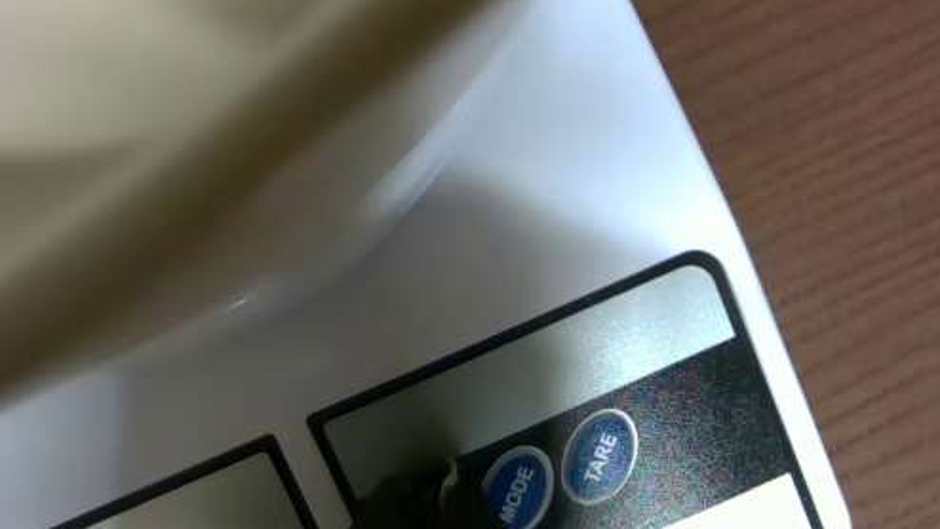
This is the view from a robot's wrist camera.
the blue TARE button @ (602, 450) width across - 1.1cm.
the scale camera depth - 9.6cm.
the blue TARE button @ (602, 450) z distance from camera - 9.7cm.
